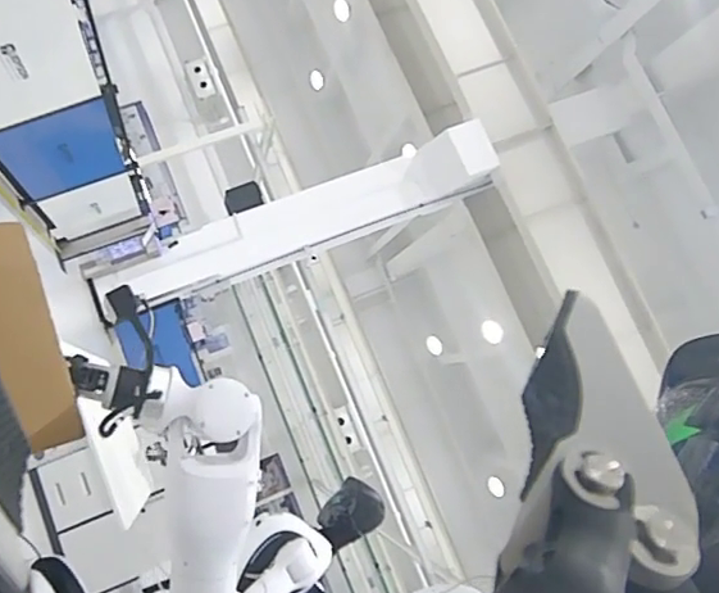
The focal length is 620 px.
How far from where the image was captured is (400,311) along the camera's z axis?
7.408m

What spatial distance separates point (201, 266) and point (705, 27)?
4.156 m

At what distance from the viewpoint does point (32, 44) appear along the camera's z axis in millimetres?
3047

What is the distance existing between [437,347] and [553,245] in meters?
2.408

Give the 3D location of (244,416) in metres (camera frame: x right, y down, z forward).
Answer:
(-0.135, 0.142, 0.723)

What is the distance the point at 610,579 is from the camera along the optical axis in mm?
79

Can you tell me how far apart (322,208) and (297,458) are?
3150mm

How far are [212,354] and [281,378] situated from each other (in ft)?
2.903

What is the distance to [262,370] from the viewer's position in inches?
289.33

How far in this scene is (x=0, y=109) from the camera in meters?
3.393

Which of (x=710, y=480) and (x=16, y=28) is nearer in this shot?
(x=710, y=480)

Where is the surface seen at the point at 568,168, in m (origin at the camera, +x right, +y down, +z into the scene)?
(1.636, -1.018, 5.155)

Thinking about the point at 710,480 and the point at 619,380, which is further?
the point at 710,480

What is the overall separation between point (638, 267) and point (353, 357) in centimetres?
332.4

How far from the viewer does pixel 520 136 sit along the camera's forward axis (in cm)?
510.1

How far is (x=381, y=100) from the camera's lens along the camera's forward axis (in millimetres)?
6015

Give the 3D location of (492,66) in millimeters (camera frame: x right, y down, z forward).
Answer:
(1072, -1870, 5124)

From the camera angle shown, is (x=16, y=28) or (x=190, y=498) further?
(x=16, y=28)

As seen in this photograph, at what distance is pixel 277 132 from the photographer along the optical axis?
7118 millimetres

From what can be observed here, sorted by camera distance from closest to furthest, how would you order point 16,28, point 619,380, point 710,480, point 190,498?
point 619,380 → point 710,480 → point 190,498 → point 16,28

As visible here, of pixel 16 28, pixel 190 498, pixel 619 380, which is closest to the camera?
pixel 619 380

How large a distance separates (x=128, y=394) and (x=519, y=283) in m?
5.101

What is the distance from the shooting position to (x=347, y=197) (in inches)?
223.58
